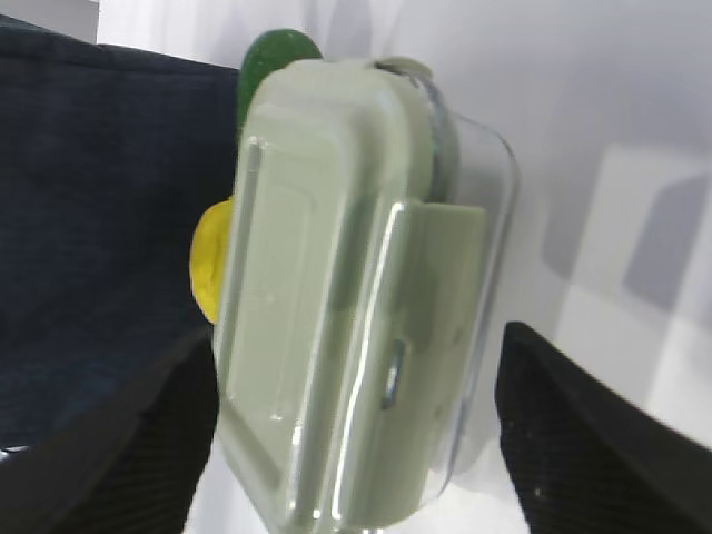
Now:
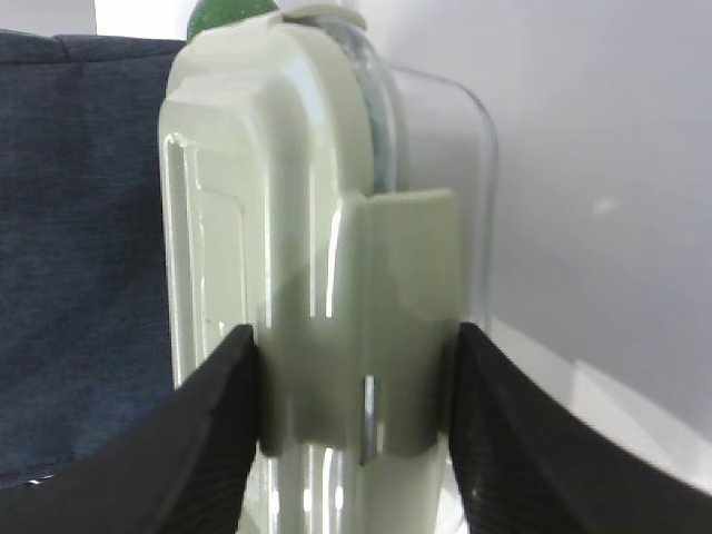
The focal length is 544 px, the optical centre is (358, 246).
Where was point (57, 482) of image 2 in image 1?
on the gripper
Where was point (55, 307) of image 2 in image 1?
[67, 282]
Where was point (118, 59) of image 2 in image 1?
[155, 72]
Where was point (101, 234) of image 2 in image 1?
[119, 222]
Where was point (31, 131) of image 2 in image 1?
[72, 123]
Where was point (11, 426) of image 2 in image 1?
[5, 390]
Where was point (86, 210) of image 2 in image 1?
[109, 199]
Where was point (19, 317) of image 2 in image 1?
[34, 287]
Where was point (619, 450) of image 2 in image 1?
on the gripper
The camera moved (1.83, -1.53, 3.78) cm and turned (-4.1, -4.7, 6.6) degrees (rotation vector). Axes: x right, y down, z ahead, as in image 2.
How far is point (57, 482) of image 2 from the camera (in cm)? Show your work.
Match in image 1: it moves with the camera, so can't triangulate
Depth ≈ 6.6 cm
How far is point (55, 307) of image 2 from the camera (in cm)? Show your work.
Match in image 1: (67, 282)
Lens distortion: small
Without the rotation = (67, 282) rotated by (4.1, 4.7, -6.6) degrees = (127, 272)
Shift in x = 127 − 55 = 72 px
Pixels from centre = 127 − 358 = -231 px
Depth = (focal length × move right − pixels from centre × move ahead) / shift = (544 × 1.83 − (-231) × 3.78) / 72 = (995.52 − (-873.18)) / 72 = 1868.7 / 72 = 26.0 cm
